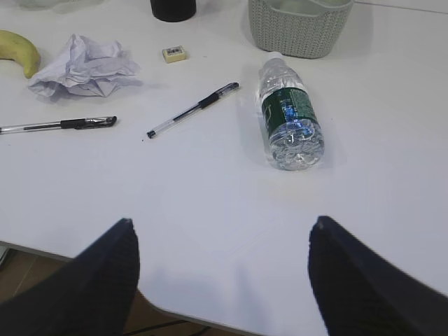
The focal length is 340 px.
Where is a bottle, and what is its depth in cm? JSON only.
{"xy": [296, 139], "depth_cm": 35.7}
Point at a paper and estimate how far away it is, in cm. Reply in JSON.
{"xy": [89, 68], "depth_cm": 42.3}
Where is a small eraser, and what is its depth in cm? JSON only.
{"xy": [175, 54], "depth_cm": 51.9}
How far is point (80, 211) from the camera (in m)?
0.360
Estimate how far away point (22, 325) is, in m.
0.062
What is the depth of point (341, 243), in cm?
9.5
